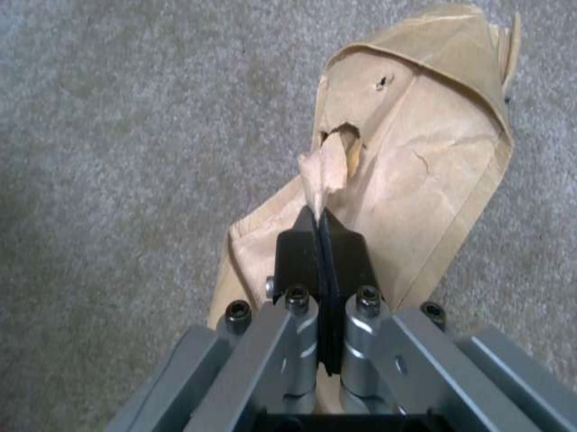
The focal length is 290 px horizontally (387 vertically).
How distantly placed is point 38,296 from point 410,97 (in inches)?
9.21

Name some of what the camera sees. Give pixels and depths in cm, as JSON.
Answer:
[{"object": "brown paper bag", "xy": [421, 173], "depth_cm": 14.4}]

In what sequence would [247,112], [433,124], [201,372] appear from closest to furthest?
[201,372], [433,124], [247,112]

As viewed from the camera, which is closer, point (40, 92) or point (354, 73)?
point (354, 73)

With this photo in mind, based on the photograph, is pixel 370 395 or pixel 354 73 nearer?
pixel 370 395

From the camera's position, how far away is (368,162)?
14.7cm

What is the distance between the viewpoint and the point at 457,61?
5.69 inches

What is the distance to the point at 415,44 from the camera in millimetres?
149

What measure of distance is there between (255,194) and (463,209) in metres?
0.121

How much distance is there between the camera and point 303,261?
0.367 ft

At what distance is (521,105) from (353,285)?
19.9cm

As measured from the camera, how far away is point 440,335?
0.252 ft

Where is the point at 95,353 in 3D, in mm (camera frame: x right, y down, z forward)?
(-113, 62, 170)

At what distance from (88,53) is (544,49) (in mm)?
354

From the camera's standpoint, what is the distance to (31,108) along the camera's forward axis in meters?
0.215

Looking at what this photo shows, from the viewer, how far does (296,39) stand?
23.4 centimetres

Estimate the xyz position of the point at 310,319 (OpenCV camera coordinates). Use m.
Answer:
(0.007, 0.025, 0.093)

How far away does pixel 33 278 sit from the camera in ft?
0.596
